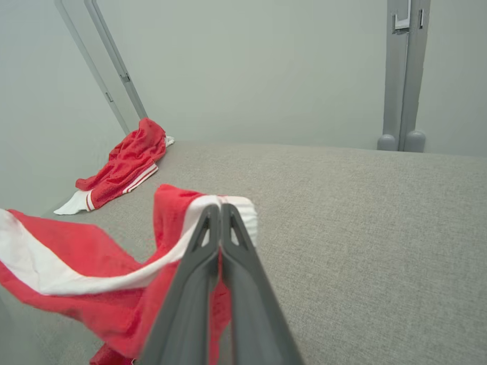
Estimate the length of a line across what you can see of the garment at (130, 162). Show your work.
Actual size ≈ 26.9 cm
Edge pixels: (76, 213), (164, 131)
Size in pixels = √((164 − 76)² + (213 − 131)²) = 120 px
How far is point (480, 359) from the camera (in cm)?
16.5
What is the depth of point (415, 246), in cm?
24.1
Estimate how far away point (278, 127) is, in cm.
80.0
